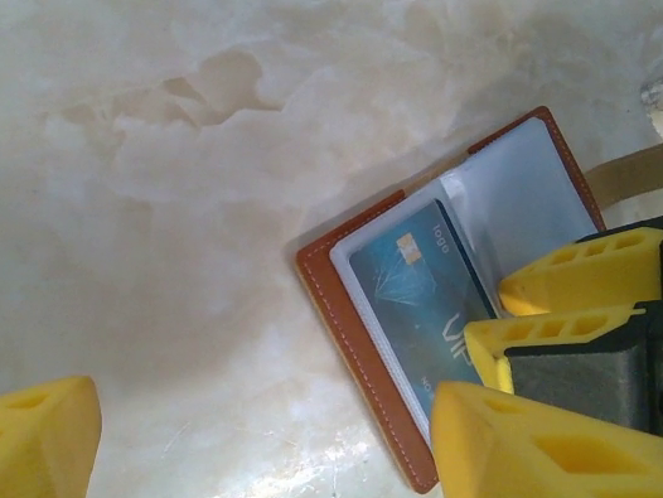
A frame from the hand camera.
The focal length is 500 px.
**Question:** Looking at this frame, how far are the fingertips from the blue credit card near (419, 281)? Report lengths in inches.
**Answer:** roughly 4.7 inches

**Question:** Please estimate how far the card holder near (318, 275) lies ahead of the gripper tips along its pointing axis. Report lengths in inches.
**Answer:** About 3.5 inches along the axis.

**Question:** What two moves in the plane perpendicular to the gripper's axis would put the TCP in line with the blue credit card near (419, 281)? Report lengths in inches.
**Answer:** Shift 2.4 inches to the right and 1.3 inches down.

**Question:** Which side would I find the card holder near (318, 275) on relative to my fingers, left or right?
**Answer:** For the card holder near (318, 275), it's right.

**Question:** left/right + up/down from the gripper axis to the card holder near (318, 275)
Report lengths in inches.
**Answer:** The alignment correction needed for the card holder near (318, 275) in the gripper's frame is 0.8 inches to the right and 1.0 inches down.

